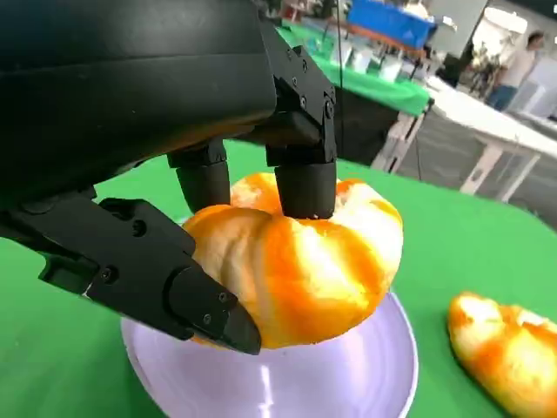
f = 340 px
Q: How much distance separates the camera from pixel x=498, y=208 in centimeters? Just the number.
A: 58.3
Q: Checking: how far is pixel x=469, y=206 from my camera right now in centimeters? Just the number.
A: 55.2
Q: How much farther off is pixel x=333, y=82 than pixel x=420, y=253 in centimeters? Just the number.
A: 52.0
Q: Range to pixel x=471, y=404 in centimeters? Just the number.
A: 23.6
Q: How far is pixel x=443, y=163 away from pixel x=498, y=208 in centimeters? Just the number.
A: 276.3
